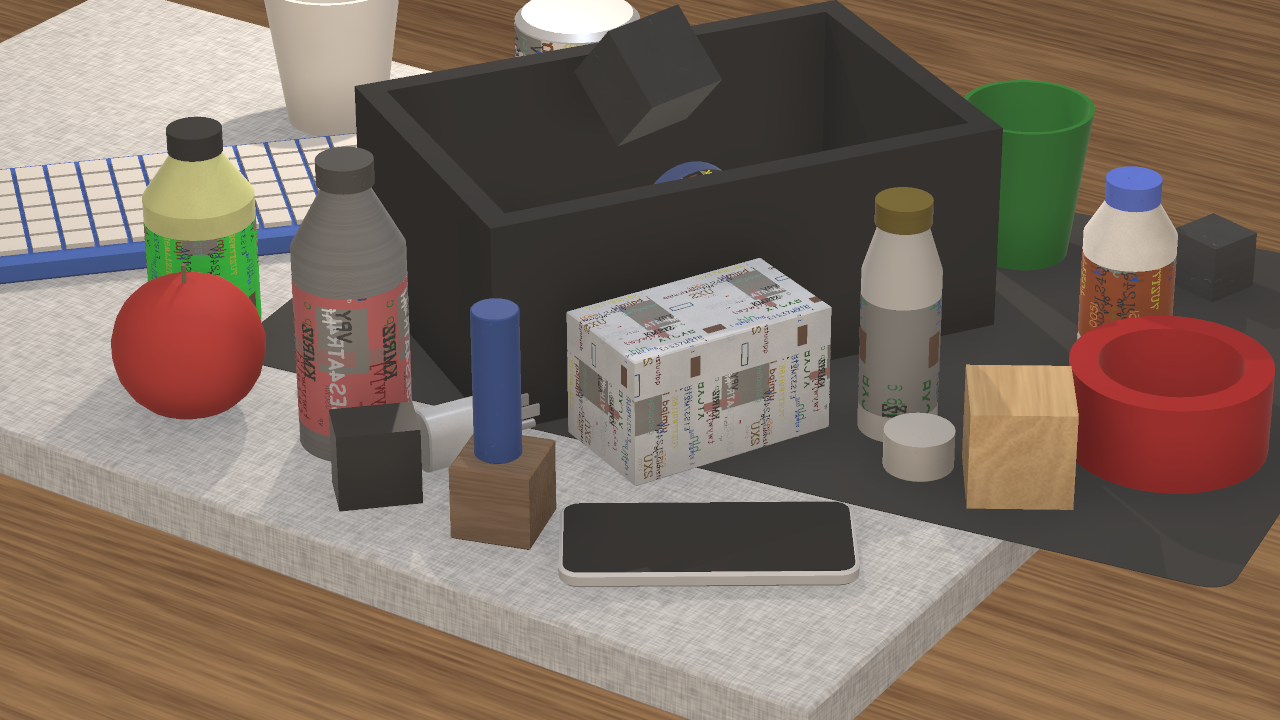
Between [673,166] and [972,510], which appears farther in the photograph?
[673,166]

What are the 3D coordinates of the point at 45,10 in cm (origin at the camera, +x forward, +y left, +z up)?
(428.2, 68.3, 40.1)

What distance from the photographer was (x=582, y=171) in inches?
84.43

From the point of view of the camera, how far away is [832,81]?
2.177m

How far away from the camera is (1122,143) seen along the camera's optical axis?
12.952 ft

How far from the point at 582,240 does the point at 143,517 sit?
27.0 cm

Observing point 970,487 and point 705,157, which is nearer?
point 970,487

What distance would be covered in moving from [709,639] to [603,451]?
0.181 m

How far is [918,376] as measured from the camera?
1941mm

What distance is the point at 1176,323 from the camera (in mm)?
1973

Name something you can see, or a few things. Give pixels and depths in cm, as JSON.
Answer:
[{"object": "bottle", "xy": [1128, 252], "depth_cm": 198.8}, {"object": "cube", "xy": [1215, 257], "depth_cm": 208.7}]

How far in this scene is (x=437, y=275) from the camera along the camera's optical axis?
78.98 inches

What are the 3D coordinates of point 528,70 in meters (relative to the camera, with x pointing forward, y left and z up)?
(2.101, 0.063, 0.163)

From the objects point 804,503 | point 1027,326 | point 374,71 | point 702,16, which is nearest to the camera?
point 804,503

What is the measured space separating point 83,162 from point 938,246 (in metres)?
0.535

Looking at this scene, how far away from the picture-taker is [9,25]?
4244 mm

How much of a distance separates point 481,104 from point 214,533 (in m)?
0.323

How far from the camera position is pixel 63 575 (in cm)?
317.6
